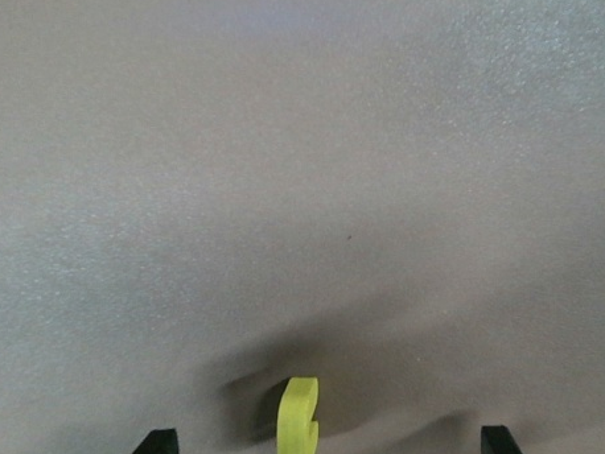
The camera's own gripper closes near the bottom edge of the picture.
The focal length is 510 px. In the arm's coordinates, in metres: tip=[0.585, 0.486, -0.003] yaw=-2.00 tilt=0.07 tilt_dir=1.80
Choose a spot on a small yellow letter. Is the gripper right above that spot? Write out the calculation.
Small yellow letter: at (296, 424)
Spot straight below the gripper: (331, 434)
Offset right in the picture ≈ -0.006 m
Offset up in the picture ≈ 0.017 m
Picture right, in the arm's axes = (cos(yaw), sin(yaw)) = (cos(-2.00), sin(-2.00)) = (-0.416, -0.909)
Picture up, in the arm's axes = (-sin(yaw), cos(yaw)) = (0.909, -0.416)
Move = offset right · picture right + offset up · picture up = -0.006 · (-0.416, -0.909) + 0.017 · (0.909, -0.416) = (0.018, -0.002) m
Goal = tip + move = (0.585, 0.486) + (0.018, -0.002) = (0.603, 0.484) m
Length of the move = √(0.018² + (-0.002)²) = 0.018 m
Lined up (within 0.02 m)? 0.018 < 0.02, so yes
